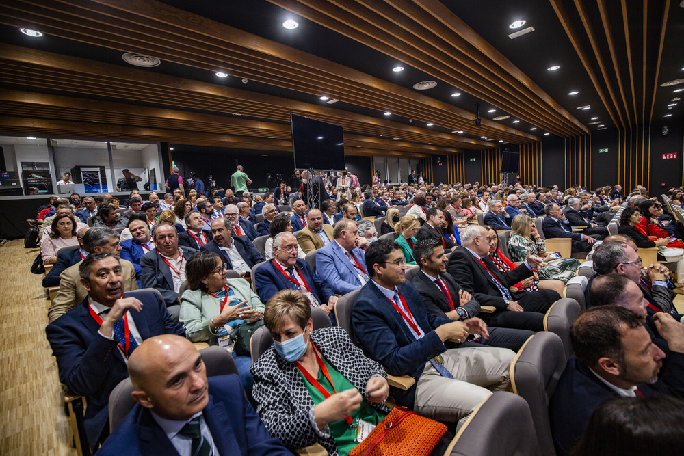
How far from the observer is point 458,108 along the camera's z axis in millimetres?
9344

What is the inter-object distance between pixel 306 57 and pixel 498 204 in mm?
3908

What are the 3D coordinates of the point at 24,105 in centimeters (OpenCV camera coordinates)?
(-585, -225, 612)

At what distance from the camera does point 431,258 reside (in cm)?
225

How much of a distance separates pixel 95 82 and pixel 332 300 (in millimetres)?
5600

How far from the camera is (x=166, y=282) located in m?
2.83

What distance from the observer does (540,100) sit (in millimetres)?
8422

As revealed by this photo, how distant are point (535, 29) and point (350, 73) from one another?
2896 mm

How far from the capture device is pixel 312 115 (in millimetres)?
8375

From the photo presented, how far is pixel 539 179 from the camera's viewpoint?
16.7 metres

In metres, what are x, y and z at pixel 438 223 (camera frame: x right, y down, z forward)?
(1.22, -0.06, 4.21)

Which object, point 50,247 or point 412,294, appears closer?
point 412,294

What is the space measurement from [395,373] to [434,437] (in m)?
0.37

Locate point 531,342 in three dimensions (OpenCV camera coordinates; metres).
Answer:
(0.78, 0.47, 1.37)

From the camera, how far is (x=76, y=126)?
7.91 metres

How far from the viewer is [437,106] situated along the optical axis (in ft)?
27.8

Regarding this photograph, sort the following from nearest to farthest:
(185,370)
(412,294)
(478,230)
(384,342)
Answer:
(185,370)
(384,342)
(412,294)
(478,230)

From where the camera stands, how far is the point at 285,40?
15.5 feet

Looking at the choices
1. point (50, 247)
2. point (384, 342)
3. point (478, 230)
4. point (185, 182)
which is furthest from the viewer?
point (185, 182)

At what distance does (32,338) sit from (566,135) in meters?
18.2

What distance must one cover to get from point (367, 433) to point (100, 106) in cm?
793

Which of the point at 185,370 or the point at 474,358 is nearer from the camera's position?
the point at 185,370

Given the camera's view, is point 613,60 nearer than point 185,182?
Yes
